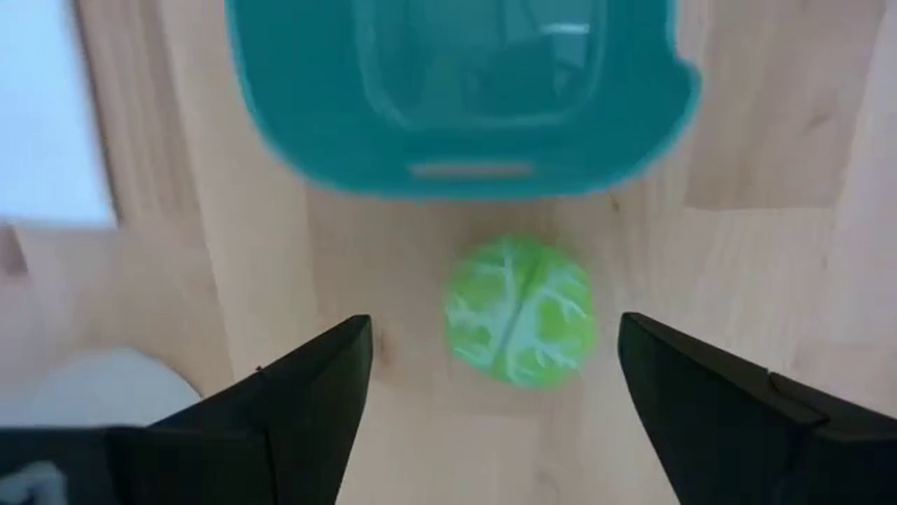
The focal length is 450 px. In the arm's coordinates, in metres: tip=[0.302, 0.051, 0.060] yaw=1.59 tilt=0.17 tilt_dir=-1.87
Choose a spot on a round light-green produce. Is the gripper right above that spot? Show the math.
Round light-green produce: at (522, 328)
Spot straight below the gripper: (500, 288)
Gap right in the image ≈ 0.007 m
Gap up in the image ≈ -0.011 m
Image right, in the arm's axes = (cos(yaw), sin(yaw)) = (cos(1.59), sin(1.59)) = (-0.019, 1.000)
Image up, in the arm's axes = (-sin(yaw), cos(yaw)) = (-1.000, -0.019)
Move = gap right × image right + gap up × image up = 0.007 × (-0.019, 1.000) + (-0.011) × (-1.000, -0.019) = (0.011, 0.007) m
Target = tip + move = (0.302, 0.051) + (0.011, 0.007) = (0.313, 0.058) m
Distance to move = √(0.011² + 0.007²) = 0.013 m
Lined up (within 0.02 m)? 0.013 < 0.02, so yes
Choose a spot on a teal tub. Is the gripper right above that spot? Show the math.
Teal tub: at (425, 98)
Spot straight below the gripper: (500, 288)
Gap right in the image ≈ -0.029 m
Gap up in the image ≈ 0.055 m
Image right, in the arm's axes = (cos(yaw), sin(yaw)) = (cos(1.59), sin(1.59)) = (-0.019, 1.000)
Image up, in the arm's axes = (-sin(yaw), cos(yaw)) = (-1.000, -0.019)
Move = gap right × image right + gap up × image up = -0.029 × (-0.019, 1.000) + 0.055 × (-1.000, -0.019) = (-0.054, -0.030) m
Target = tip + move = (0.302, 0.051) + (-0.054, -0.030) = (0.248, 0.021) m
Distance to move = √((-0.054)² + (-0.030)²) = 0.062 m
Lined up (within 0.02 m)? 0.062 ≥ 0.02, so no
